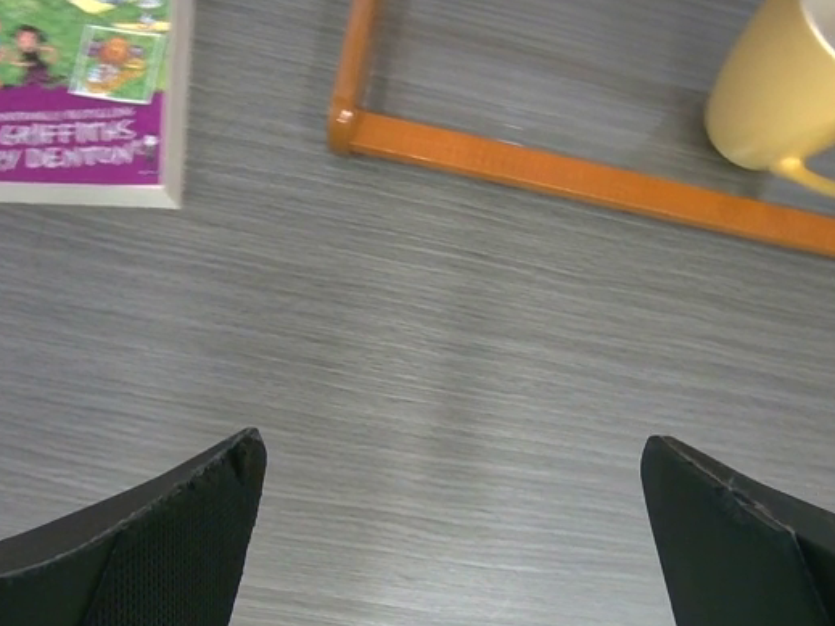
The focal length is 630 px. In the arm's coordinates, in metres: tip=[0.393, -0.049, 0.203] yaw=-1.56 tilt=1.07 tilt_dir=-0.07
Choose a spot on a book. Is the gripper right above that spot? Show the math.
Book: pixel (73, 65)
Spot straight below the gripper: (414, 469)
Gap right in the picture ≈ -0.174 m
Gap up in the picture ≈ 0.198 m
Picture right, in the arm's axes = (cos(yaw), sin(yaw)) = (cos(-1.56), sin(-1.56)) = (0.011, -1.000)
Picture up, in the arm's axes = (-sin(yaw), cos(yaw)) = (1.000, 0.011)
Move = gap right × picture right + gap up × picture up = -0.174 × (0.011, -1.000) + 0.198 × (1.000, 0.011) = (0.196, 0.176) m
Goal = tip + move = (0.393, -0.049) + (0.196, 0.176) = (0.589, 0.127) m
Length of the move = √(0.196² + 0.176²) = 0.263 m
Lined up (within 0.02 m)? 0.263 ≥ 0.02, so no
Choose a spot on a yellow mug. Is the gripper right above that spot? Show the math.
Yellow mug: pixel (827, 58)
Spot straight below the gripper: (414, 469)
Gap right in the picture ≈ 0.164 m
Gap up in the picture ≈ 0.165 m
Picture right, in the arm's axes = (cos(yaw), sin(yaw)) = (cos(-1.56), sin(-1.56)) = (0.011, -1.000)
Picture up, in the arm's axes = (-sin(yaw), cos(yaw)) = (1.000, 0.011)
Move = gap right × picture right + gap up × picture up = 0.164 × (0.011, -1.000) + 0.165 × (1.000, 0.011) = (0.167, -0.162) m
Goal = tip + move = (0.393, -0.049) + (0.167, -0.162) = (0.560, -0.211) m
Length of the move = √(0.167² + (-0.162)²) = 0.233 m
Lined up (within 0.02 m)? 0.233 ≥ 0.02, so no
